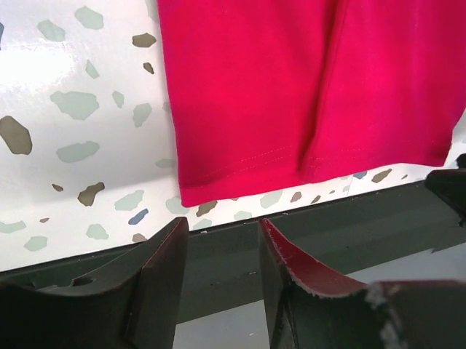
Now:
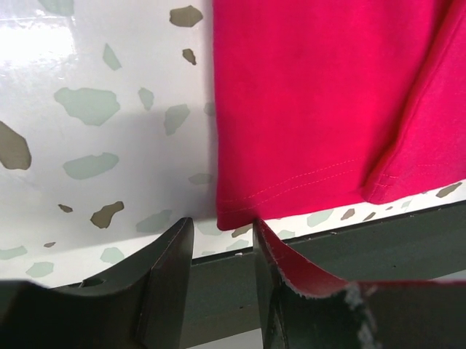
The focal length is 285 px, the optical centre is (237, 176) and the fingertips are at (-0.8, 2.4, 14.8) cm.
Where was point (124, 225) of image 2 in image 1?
[105, 204]
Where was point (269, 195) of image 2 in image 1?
[222, 176]
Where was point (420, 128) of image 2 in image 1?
[332, 119]
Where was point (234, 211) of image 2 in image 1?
[195, 191]
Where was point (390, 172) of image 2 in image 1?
[315, 155]
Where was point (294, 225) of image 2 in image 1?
[250, 206]
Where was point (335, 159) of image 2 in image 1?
[273, 146]
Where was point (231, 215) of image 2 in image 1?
[192, 195]
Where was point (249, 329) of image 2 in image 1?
[223, 309]
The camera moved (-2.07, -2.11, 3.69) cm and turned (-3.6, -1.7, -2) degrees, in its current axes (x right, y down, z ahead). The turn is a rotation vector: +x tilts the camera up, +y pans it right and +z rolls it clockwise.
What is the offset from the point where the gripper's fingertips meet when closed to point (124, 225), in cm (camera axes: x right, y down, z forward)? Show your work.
In image 1: (105, 204)
Lens distortion: small
Without the rotation = (105, 204) rotated by (3.6, 1.7, 2) degrees = (115, 181)
Parallax in y = 181 − 225 = -44 px
Pixels from centre = 181 − 176 = 5 px
Depth = (focal length × move down − pixels from centre × move ahead) ÷ parallax = (285 × (-2.11) − 5 × 3.69) ÷ (-44) = (-601.35 − 18.45) ÷ (-44) = -619.8 ÷ (-44) = 14.1 cm
Right of the camera = (x − centre x) × depth ÷ focal length = (124 − 237) × 14.1 ÷ 285 = -5.6 cm
Down from the camera = (y − centre y) × depth ÷ focal length = (225 − 176) × 14.1 ÷ 285 = 2.4 cm
From the fingertips = (right, down, depth) − fingertips = (-5.6, 2.4, 14.1) − (-0.8, 2.4, 14.8) = (-4.8, 0.0, -0.7) cm
Between the fingers? maybe
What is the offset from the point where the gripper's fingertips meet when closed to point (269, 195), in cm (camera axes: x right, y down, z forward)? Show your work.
In image 1: (222, 176)
Lens distortion: small
Without the rotation = (222, 176) rotated by (3.6, 1.7, 2) degrees = (231, 158)
Parallax in x = 231 − 269 = -38 px
Pixels from centre = 231 − 237 = -6 px
Depth = (focal length × move right − pixels from centre × move ahead) ÷ parallax = (285 × (-2.07) − (-6) × 3.69) ÷ (-38) = (-589.95 − (-22.14)) ÷ (-38) = -567.81 ÷ (-38) = 14.9 cm
Right of the camera = (x − centre x) × depth ÷ focal length = (269 − 237) × 14.9 ÷ 285 = 1.7 cm
Down from the camera = (y − centre y) × depth ÷ focal length = (195 − 176) × 14.9 ÷ 285 = 1.0 cm
From the fingertips = (right, down, depth) − fingertips = (1.7, 1.0, 14.9) − (-0.8, 2.4, 14.8) = (2.5, -1.4, 0.1) cm
Between the fingers? maybe
